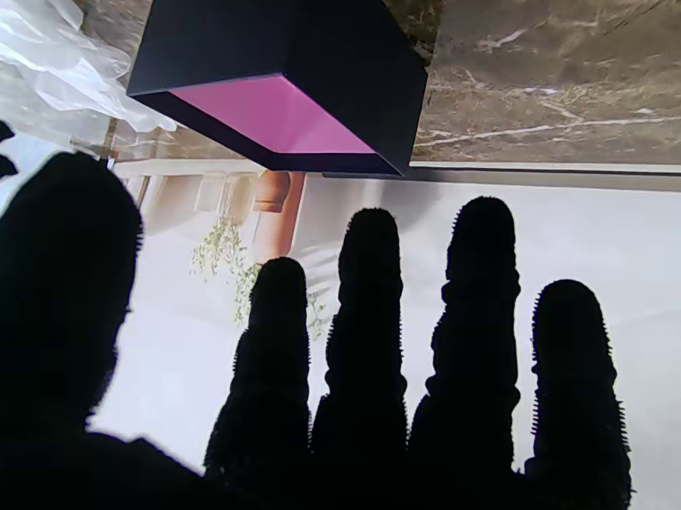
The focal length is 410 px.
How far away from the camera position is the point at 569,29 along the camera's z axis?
0.733ft

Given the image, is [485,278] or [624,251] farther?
[624,251]

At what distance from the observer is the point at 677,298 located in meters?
0.401

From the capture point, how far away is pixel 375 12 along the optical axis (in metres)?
0.218

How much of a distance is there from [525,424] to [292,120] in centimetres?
40.3

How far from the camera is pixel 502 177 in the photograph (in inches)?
19.68

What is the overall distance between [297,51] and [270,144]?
0.500ft

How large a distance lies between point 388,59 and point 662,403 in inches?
16.10

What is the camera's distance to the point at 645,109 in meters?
0.283

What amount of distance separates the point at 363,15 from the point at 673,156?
11.71 inches

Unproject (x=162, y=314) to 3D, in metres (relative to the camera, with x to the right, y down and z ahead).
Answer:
(-0.346, 0.116, 0.795)

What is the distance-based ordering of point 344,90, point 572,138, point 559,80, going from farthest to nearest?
point 572,138 → point 559,80 → point 344,90

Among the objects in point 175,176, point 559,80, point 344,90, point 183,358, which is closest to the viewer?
point 344,90

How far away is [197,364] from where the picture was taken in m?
0.725

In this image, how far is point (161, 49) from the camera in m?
0.231

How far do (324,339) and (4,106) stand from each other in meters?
0.587

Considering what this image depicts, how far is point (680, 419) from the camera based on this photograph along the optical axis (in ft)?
1.249

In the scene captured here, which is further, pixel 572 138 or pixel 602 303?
pixel 602 303

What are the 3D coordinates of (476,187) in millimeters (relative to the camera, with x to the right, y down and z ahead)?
(171, -84, 523)

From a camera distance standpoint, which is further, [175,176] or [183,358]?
[175,176]

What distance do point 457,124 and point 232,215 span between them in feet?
1.542

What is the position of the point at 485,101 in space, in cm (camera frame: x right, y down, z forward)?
(11.1, -11.7, 31.8)

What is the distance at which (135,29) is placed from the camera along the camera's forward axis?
313 millimetres
